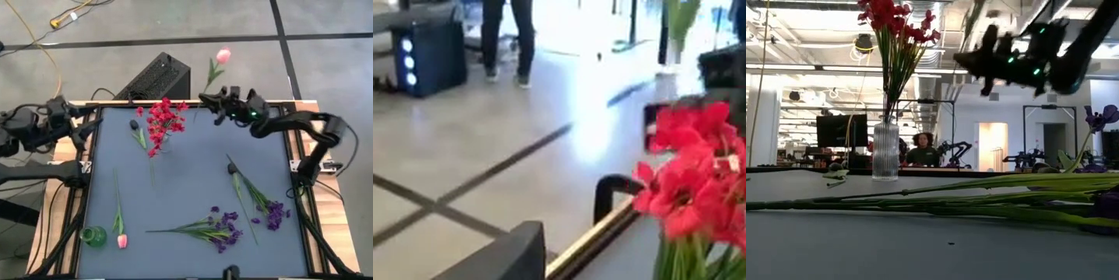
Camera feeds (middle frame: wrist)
Prompt: Which is closer to where the photo was taken from, the red flowers @ column 729, row 178 or point column 440, row 198?
Response: The red flowers @ column 729, row 178

Prompt: Estimate the camera's range to point column 530, row 183.
Response: 2.44 m

Prompt: Work out how far point column 499, row 221 is from the camera's viewpoint.
Response: 2.16 m

Prompt: Can you tell me whether point column 580, row 93 or point column 407, row 215 is closer to the camera?
Response: Point column 407, row 215

Prompt: I'd like the distance from the camera to point column 525, row 20.
Response: 3.44 m

Prompt: Give the depth of point column 676, row 187 relative to the camera.
Response: 0.26 m

